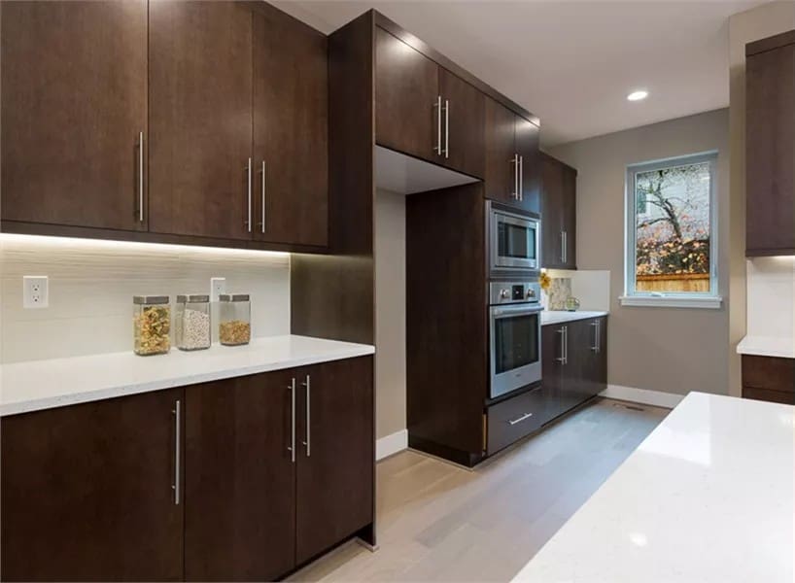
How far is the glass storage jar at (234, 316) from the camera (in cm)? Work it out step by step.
Edges: (234, 294), (234, 346)
Real size ≈ 24.6 cm
Size in pixels = 346 − 294 = 52 px
Focal length ≈ 420 px
Distance = focal length × real size / size in pixels = 420 × 24.6 / 52 = 198.7 cm
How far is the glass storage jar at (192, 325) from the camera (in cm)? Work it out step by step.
Edges: (193, 294), (192, 350)
Real size ≈ 24.5 cm
Size in pixels = √((193 − 192)² + (350 − 294)²) = 56 px
Distance = focal length × real size / size in pixels = 420 × 24.5 / 56 = 183.8 cm
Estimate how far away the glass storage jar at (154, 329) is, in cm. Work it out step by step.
Edges: (152, 295), (151, 355)
Real size ≈ 23.9 cm
Size in pixels = √((152 − 151)² + (355 − 295)²) = 60 px
Distance = focal length × real size / size in pixels = 420 × 23.9 / 60 = 167.3 cm
